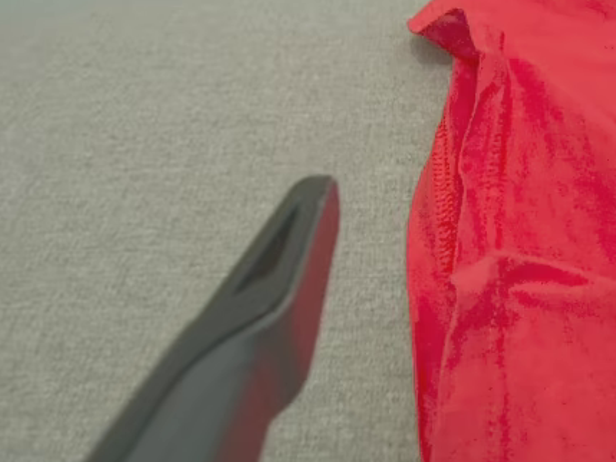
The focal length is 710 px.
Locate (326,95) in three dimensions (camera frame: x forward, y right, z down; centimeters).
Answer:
(29.2, 0.8, -5.6)

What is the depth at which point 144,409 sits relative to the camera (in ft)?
0.247

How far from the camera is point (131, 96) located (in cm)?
31.8

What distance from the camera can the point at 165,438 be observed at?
0.072m

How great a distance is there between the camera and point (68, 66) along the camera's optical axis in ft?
1.150

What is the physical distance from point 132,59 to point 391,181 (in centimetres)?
16.1

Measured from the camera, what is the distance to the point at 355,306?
0.209 metres

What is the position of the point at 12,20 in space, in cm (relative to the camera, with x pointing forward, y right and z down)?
(41.4, -15.9, -11.7)

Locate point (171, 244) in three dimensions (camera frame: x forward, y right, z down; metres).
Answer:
(0.243, -0.043, 0.004)

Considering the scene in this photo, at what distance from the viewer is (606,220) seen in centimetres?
20.6

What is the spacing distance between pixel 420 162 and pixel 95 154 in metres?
0.125

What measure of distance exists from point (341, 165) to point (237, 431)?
0.604 ft

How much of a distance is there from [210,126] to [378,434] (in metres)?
0.152

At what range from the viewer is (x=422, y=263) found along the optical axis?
0.209 meters

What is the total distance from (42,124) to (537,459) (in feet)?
0.790

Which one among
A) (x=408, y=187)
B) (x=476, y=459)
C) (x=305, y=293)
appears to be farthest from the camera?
(x=408, y=187)

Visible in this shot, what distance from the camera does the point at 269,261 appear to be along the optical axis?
9.5 cm

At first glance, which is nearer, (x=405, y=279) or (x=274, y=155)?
(x=405, y=279)

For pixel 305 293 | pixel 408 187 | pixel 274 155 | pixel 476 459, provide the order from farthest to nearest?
pixel 274 155, pixel 408 187, pixel 476 459, pixel 305 293

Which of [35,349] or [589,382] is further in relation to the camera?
[35,349]

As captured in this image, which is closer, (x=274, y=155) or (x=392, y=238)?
(x=392, y=238)

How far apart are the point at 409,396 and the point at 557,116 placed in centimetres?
11.3

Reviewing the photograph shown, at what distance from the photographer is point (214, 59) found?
1.089ft
